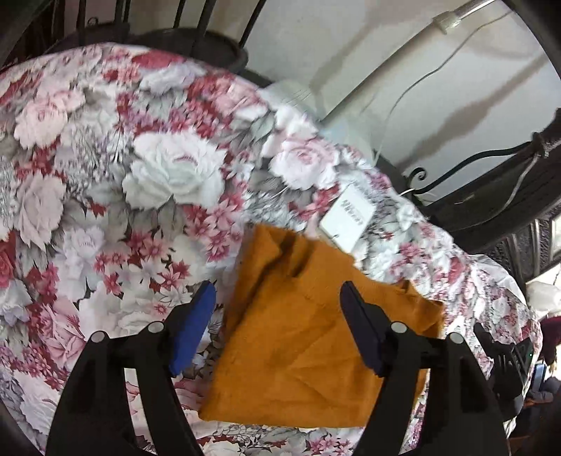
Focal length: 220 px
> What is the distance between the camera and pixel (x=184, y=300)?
15.6 centimeters
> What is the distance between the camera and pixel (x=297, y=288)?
18.6 centimeters
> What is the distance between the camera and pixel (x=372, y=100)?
52.7 centimeters
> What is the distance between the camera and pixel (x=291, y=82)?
54.6 centimeters
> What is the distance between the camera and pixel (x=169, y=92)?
16.7 centimeters
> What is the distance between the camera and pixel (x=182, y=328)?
7.4 centimeters
